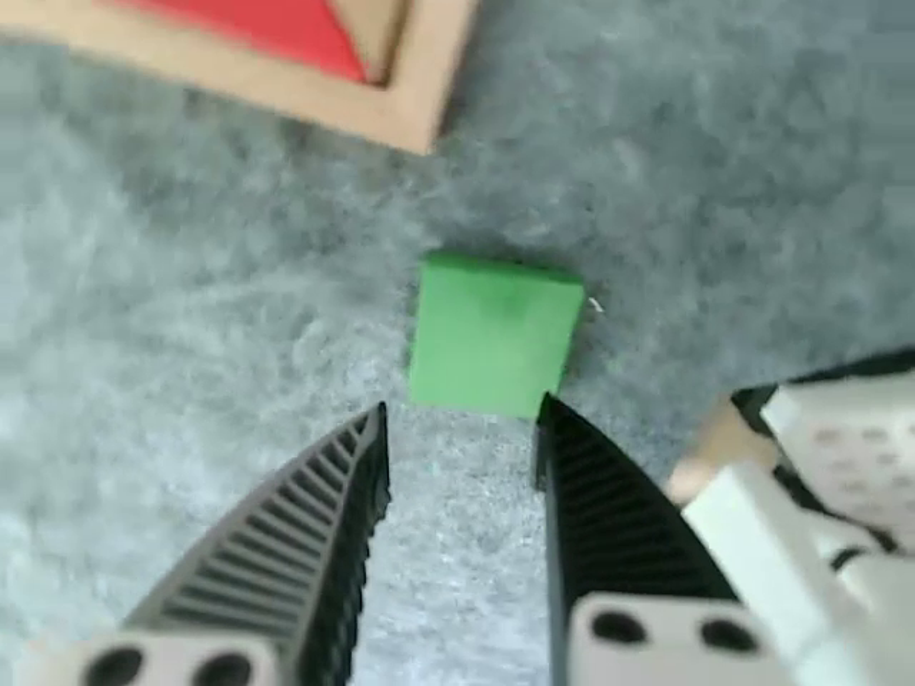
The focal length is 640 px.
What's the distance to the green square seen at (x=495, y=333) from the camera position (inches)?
6 in
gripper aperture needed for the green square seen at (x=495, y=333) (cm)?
4 cm
